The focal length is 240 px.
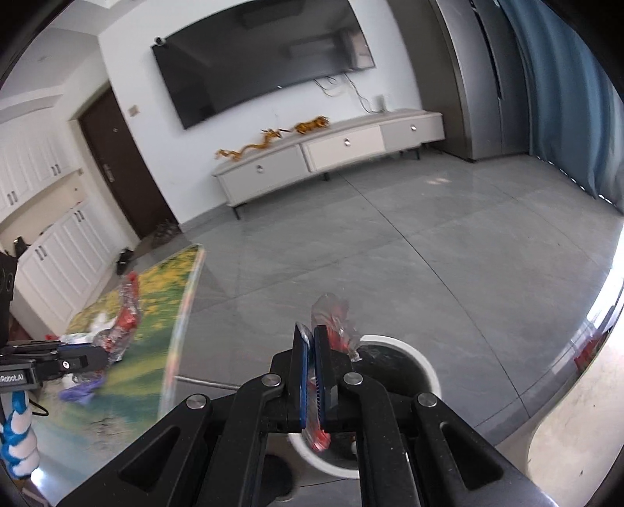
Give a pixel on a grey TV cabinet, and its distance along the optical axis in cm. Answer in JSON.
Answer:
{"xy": [343, 156], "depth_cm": 157.3}

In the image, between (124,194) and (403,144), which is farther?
(124,194)

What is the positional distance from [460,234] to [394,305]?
495 mm

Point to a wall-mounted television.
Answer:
(265, 59)

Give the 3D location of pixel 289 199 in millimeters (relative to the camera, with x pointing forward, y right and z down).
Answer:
(1714, -134, -528)

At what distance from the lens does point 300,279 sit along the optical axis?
1.01m

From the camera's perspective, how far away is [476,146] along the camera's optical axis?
130.9cm

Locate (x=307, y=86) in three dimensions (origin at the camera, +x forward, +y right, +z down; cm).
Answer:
(144.9, -0.5, -142.2)

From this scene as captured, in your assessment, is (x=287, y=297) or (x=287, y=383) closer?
(x=287, y=383)

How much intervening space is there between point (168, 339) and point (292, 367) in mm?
256

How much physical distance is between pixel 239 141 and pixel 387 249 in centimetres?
141.8

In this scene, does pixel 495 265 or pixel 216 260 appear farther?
pixel 216 260

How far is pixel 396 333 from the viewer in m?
0.69

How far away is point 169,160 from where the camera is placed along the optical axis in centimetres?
159.9

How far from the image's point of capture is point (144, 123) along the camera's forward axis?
134.9cm

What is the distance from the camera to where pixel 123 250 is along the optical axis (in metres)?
2.31

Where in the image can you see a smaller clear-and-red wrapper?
(335, 324)

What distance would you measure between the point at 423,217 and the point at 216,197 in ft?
5.34

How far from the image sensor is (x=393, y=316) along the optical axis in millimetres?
732

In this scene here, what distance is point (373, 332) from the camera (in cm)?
71.7
